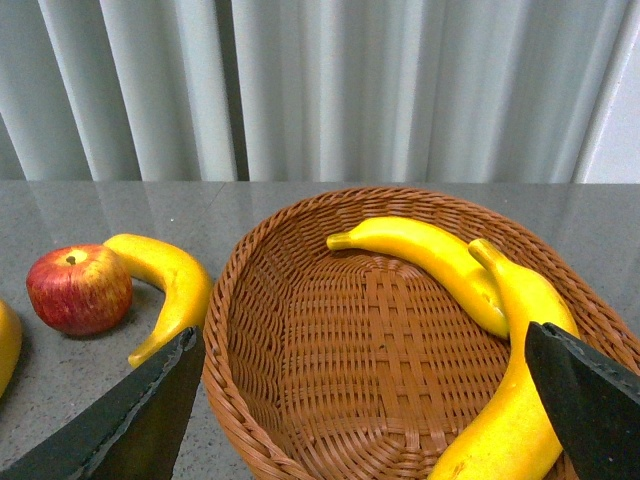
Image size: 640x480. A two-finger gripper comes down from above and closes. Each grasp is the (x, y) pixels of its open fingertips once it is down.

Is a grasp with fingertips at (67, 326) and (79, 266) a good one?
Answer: Yes

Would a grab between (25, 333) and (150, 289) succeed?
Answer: No

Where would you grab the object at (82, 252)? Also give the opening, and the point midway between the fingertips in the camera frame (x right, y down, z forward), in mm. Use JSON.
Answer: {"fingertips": [[22, 305], [137, 277]], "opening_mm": 83, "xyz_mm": [-193, 38, 321]}

